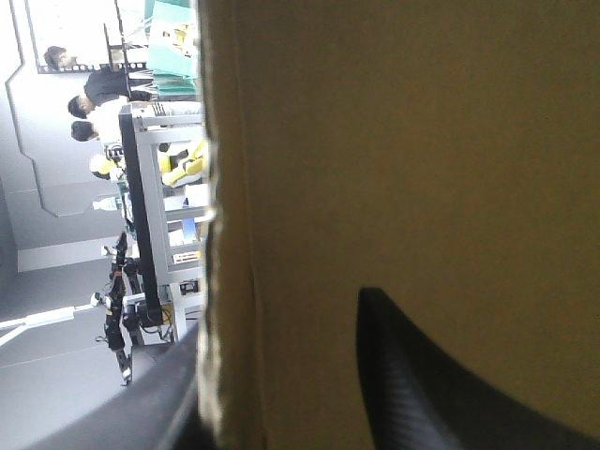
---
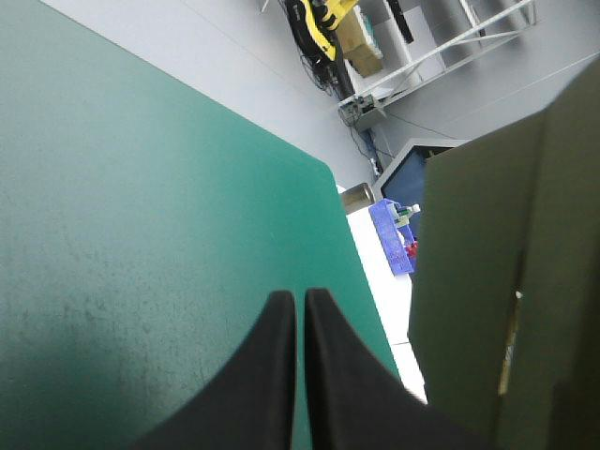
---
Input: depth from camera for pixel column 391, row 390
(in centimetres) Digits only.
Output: 7.3
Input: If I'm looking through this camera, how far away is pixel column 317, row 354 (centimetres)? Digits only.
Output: 8.8
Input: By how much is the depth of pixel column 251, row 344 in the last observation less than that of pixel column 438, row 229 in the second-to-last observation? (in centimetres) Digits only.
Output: 6.8
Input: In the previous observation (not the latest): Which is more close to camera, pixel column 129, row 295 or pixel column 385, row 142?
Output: pixel column 385, row 142
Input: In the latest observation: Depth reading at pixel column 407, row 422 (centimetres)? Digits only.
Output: 6.4
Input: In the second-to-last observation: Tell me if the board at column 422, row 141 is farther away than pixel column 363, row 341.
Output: yes
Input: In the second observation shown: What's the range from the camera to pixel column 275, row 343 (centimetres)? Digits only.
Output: 8.9
